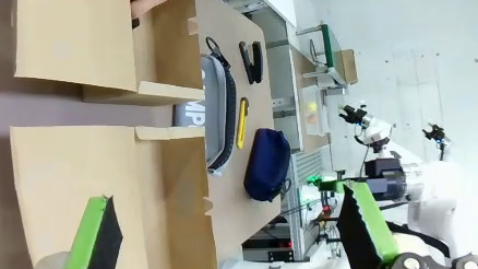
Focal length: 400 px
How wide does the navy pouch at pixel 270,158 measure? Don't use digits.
Eleven centimetres.
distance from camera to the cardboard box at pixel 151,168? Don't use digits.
Sixty centimetres.
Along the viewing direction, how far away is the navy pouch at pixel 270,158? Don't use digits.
One hundred two centimetres.
